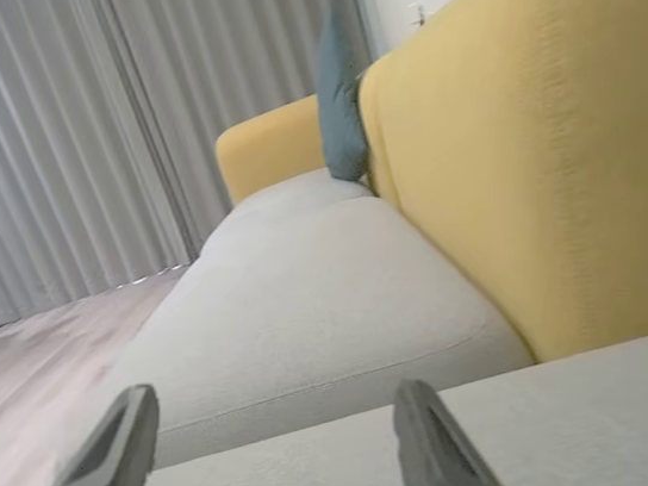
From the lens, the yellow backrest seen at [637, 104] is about 49.4 cm away.
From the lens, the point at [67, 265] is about 384.4 cm away.
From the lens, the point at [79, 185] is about 376.0 cm away.
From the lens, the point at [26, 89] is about 366.6 cm away.
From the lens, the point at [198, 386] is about 64.2 cm away.
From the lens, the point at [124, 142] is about 370.9 cm away.
